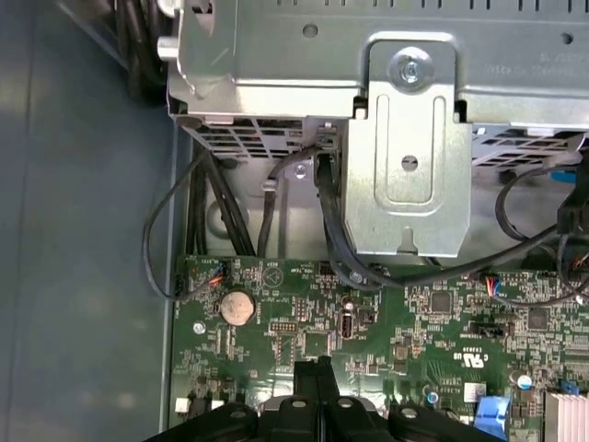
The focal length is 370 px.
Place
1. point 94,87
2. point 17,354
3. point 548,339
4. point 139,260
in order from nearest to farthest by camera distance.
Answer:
point 17,354 < point 94,87 < point 139,260 < point 548,339

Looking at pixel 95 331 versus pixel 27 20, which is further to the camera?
pixel 95 331

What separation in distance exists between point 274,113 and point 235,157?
0.286 ft

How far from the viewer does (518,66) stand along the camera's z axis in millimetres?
140

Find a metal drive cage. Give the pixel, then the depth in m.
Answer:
(404, 138), 0.141 m

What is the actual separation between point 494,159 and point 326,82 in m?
0.120

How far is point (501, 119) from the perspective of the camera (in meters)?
0.143

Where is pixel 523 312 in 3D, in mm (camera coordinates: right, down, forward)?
(139, 53, 218)

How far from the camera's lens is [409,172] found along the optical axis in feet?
0.462

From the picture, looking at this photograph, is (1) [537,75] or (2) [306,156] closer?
(1) [537,75]

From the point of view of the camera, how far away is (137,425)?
7.35 inches

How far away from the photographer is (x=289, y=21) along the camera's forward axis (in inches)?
5.67

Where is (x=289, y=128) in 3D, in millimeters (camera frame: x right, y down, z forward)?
(-1, -43, 165)

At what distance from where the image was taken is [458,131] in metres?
0.141

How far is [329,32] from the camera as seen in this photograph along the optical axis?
0.144 m

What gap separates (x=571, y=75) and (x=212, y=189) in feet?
0.620

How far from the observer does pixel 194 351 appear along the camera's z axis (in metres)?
0.224

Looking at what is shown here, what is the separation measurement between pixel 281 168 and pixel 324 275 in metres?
0.072
